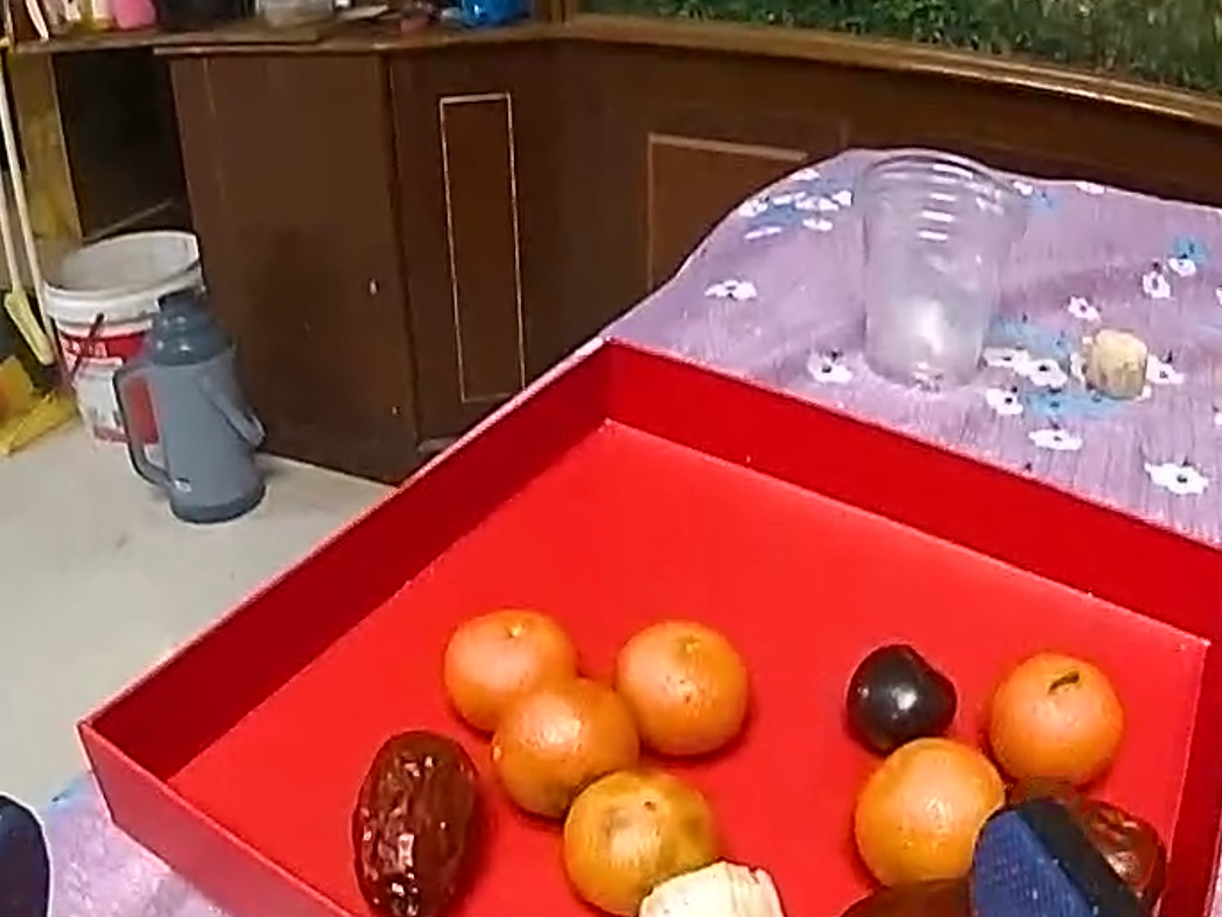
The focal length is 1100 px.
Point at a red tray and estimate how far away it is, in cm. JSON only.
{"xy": [639, 491], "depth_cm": 36.2}
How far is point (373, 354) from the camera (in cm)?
167.8
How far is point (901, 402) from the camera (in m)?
0.435
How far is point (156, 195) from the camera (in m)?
2.096
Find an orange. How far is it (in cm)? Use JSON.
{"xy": [689, 693], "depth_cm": 25.7}
